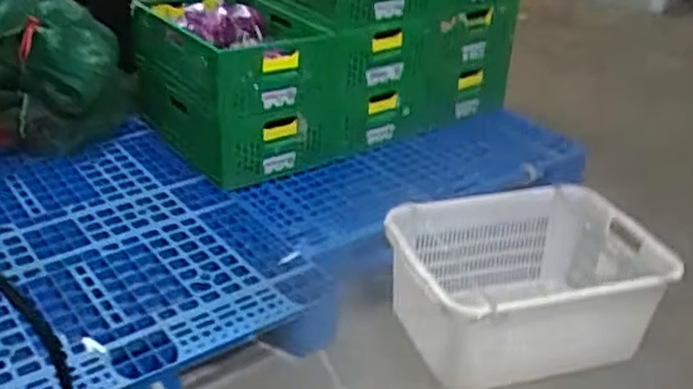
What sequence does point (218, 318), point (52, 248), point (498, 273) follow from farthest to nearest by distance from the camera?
point (498, 273)
point (52, 248)
point (218, 318)

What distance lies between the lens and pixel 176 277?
170.8 cm

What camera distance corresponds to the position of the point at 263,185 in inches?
78.49

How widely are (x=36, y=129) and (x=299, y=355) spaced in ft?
3.134

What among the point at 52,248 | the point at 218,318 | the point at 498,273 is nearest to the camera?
the point at 218,318

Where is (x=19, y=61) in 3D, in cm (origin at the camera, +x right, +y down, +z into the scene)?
(-86.3, -35.2, 193.1)

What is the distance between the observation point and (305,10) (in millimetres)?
2030

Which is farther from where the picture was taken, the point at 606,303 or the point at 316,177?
the point at 316,177

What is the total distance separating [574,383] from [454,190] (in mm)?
685

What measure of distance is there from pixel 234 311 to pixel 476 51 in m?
1.179

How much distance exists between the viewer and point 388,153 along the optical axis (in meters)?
2.180

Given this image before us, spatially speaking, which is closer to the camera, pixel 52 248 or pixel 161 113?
pixel 52 248

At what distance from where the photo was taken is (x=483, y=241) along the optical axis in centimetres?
191.0

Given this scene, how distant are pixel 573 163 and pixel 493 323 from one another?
0.711m

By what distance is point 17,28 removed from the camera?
186.6cm

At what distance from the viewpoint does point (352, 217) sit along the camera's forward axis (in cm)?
198.8

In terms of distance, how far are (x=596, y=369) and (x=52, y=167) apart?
1466 mm

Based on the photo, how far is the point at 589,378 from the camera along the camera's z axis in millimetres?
1736

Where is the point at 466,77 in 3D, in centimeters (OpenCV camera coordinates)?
(37.2, -36.7, 237.4)

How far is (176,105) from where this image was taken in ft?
6.527

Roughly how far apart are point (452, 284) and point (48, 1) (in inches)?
52.27

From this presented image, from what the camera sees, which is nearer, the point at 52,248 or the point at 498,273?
the point at 52,248

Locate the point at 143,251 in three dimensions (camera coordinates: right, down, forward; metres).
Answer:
(-0.486, 0.138, 1.776)
